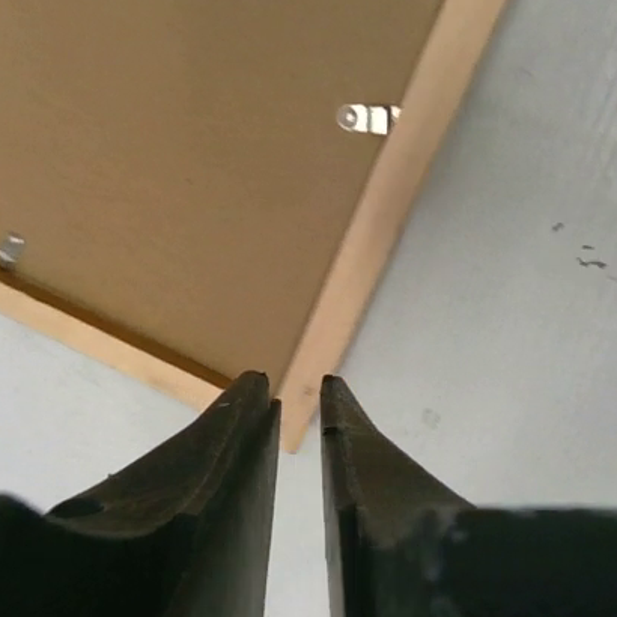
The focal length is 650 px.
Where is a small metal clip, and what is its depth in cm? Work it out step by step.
Location: (361, 118)
Edges: (337, 118), (396, 120)
Size in the image = √((396 - 337)² + (120 - 118)²) = 59 px
Real size ≈ 1.9 cm
Distance = focal length · real size / size in the image = 650 · 1.9 / 59 = 20.9 cm
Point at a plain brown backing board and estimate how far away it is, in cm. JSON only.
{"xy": [74, 95], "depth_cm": 22.8}
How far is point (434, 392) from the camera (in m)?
0.243
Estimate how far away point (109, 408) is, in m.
0.293
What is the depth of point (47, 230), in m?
0.258
